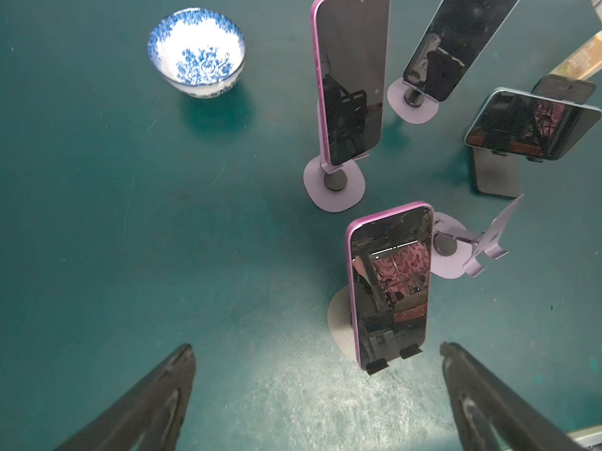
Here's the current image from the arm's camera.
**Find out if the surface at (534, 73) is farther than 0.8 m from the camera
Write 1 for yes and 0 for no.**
0

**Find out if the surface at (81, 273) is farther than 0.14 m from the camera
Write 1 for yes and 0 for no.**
1

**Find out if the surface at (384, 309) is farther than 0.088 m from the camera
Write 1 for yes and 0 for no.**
1

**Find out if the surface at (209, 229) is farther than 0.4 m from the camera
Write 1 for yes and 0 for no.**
0

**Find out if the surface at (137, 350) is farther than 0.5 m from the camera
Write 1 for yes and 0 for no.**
0

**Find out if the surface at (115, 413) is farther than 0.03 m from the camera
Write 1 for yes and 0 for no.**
1

